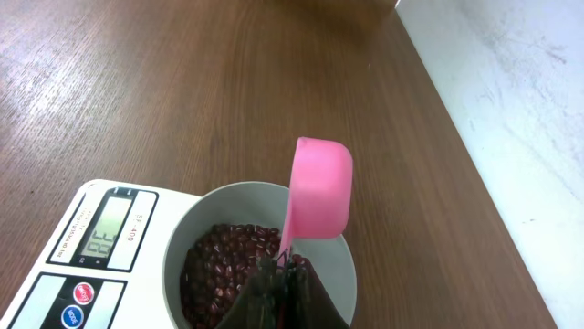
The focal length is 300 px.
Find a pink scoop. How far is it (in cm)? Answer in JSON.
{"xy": [319, 199], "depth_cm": 10.8}
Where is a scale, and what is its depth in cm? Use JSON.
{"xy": [92, 287], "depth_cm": 19.7}
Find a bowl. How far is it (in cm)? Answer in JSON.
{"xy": [248, 202], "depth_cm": 22.1}
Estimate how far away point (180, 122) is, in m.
0.332
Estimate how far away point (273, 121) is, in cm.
38.6
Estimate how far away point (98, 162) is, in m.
0.272
